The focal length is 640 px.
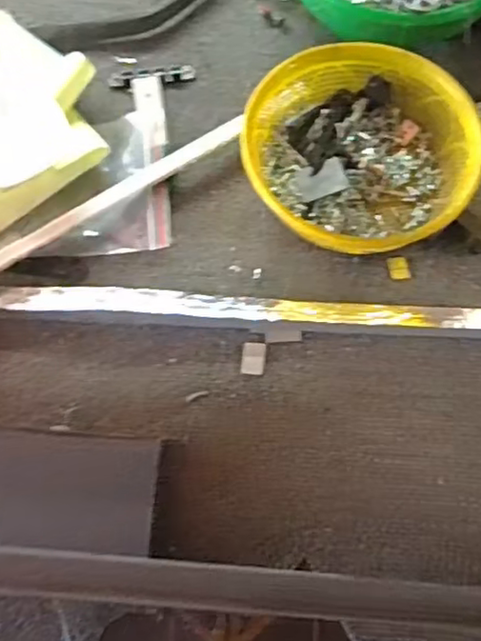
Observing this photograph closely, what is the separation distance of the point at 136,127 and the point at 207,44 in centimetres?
13.4

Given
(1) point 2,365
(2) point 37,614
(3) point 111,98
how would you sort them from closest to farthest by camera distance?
(2) point 37,614 < (1) point 2,365 < (3) point 111,98

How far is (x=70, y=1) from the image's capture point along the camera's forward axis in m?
0.673

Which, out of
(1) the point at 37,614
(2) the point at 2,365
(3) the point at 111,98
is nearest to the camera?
(1) the point at 37,614

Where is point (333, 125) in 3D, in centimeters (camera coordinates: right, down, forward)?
(8.2, -17.0, 54.8)

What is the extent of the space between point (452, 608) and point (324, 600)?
0.302ft

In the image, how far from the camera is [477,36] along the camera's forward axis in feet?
2.049

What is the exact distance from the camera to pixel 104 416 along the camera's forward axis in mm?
501

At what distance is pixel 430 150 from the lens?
558 mm

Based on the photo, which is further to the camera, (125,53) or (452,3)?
(125,53)

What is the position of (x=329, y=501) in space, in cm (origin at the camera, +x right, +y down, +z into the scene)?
(6.7, 13.5, 47.5)

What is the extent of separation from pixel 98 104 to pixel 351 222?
272 mm

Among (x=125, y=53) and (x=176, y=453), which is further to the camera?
(x=125, y=53)

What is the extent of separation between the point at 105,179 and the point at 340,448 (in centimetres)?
31.7

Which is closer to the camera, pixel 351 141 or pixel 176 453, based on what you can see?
pixel 176 453

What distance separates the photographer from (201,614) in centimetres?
46.1

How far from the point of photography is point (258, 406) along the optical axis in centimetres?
50.2

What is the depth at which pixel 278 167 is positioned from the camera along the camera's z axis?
54.8 centimetres

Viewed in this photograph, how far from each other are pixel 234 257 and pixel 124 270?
0.094 meters

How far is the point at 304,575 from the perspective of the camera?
0.456 m

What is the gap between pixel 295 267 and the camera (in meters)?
0.542

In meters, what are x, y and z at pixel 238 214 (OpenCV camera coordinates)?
(-0.001, -0.094, 0.564)

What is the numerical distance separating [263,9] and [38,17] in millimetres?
230
